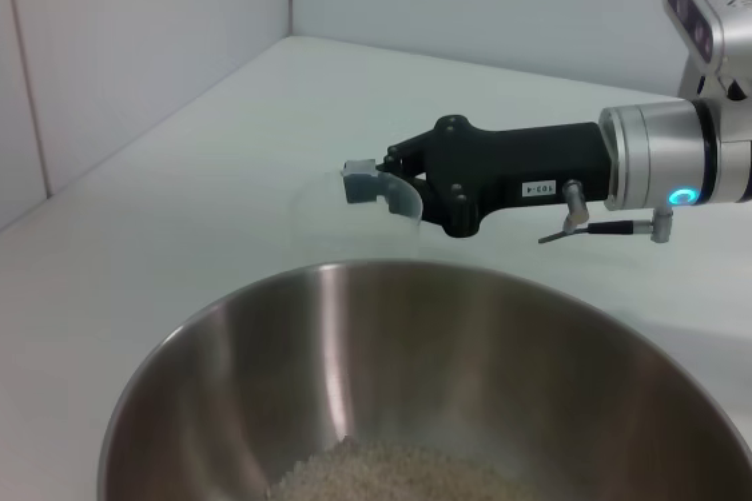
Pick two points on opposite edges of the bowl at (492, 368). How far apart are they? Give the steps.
Actual span ≈ 21.4 cm
Opposite edges: (114, 414), (721, 414)
Span in pixels = 721 − 114 = 607 px
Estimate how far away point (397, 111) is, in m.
0.717
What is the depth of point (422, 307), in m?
0.373
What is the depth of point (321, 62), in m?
0.810
